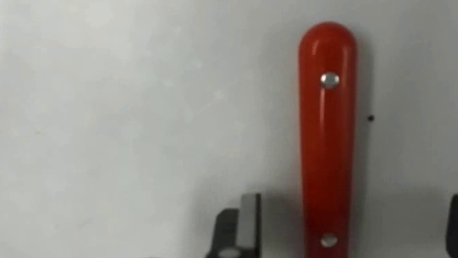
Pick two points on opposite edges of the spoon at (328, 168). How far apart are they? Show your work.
Physical span ≈ 1.6 cm
Edges: (300, 168), (353, 168)
Apparent span = 353 - 300 = 53 px
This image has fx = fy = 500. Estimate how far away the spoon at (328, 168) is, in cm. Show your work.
Distance from the camera = focal length * physical span / apparent span = 500 * 1.6 / 53 = 15.1 cm
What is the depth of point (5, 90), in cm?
16.5
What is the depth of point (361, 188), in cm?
16.7
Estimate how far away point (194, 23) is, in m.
0.16
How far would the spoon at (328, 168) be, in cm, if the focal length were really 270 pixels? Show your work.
Distance from the camera = focal length * physical span / apparent span = 270 * 1.6 / 53 = 8.2 cm
